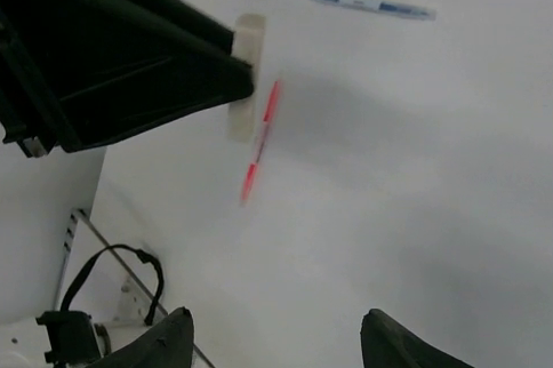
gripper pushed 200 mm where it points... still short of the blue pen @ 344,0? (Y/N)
Y
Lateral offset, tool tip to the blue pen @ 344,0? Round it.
right 0.06 m
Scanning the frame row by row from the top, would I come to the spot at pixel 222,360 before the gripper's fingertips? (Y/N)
N
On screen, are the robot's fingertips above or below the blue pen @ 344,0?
below
